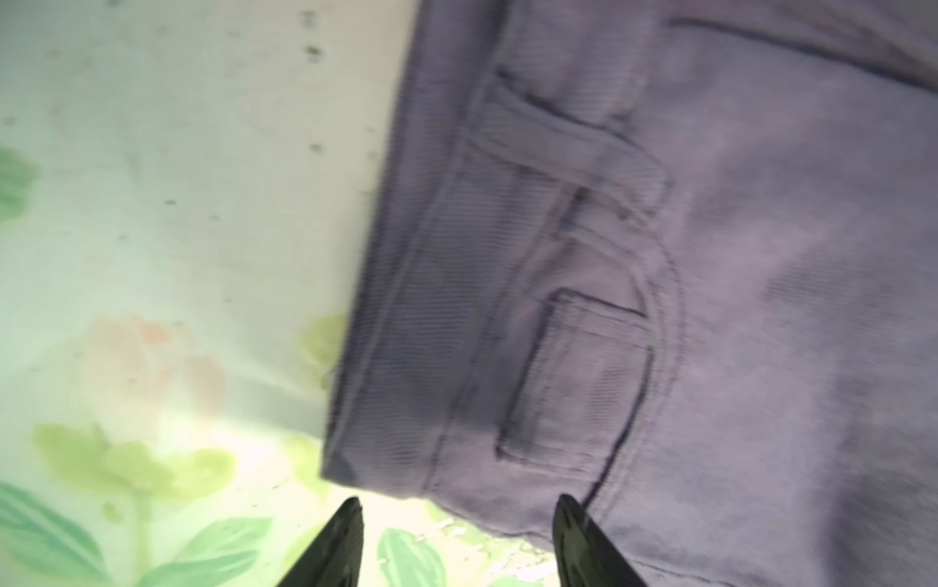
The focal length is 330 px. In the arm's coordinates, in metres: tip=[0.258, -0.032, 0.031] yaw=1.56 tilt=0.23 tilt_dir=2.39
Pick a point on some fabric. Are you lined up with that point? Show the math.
Fabric: at (646, 319)
Going straight down, the gripper lands at: (447, 469)
Error right in the image ≈ 0.060 m
Error up in the image ≈ 0.047 m
Image right, in the arm's axes = (cos(yaw), sin(yaw)) = (cos(1.56), sin(1.56)) = (0.011, 1.000)
Image up, in the arm's axes = (-sin(yaw), cos(yaw)) = (-1.000, 0.011)
Move = error right × image right + error up × image up = 0.060 × (0.011, 1.000) + 0.047 × (-1.000, 0.011) = (-0.046, 0.061) m
Target = tip + move = (0.258, -0.032) + (-0.046, 0.061) = (0.212, 0.029) m
Distance to move = √((-0.046)² + 0.061²) = 0.076 m
Lined up (within 0.02 m)? 0.076 ≥ 0.02, so no
